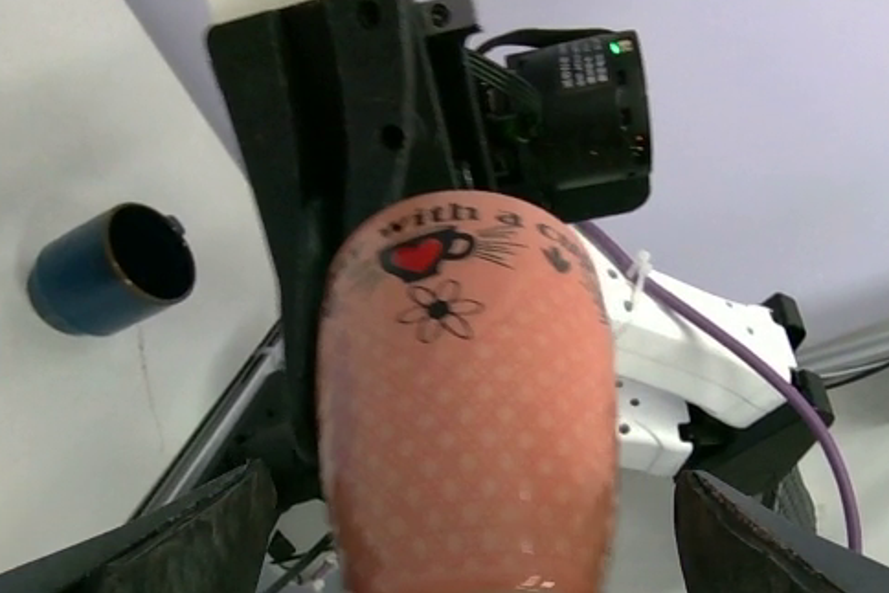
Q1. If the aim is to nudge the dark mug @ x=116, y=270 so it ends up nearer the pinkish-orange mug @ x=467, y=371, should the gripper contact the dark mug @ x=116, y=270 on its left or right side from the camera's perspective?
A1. Left

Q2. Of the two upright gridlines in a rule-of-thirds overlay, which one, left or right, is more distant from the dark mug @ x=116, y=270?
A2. Right

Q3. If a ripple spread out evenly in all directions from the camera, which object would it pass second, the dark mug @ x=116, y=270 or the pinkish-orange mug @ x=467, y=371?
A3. The dark mug

